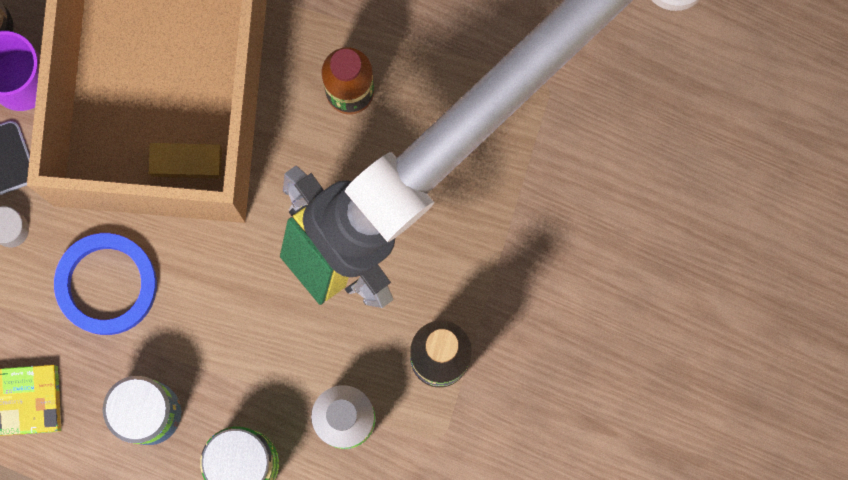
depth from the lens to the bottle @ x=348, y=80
2.32 metres
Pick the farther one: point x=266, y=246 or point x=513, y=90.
point x=266, y=246
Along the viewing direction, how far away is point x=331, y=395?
2.32 metres
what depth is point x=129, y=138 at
2.45 metres
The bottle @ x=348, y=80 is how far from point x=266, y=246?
0.23 metres
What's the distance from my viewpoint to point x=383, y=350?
2.43 metres
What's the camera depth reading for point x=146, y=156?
2.45 metres
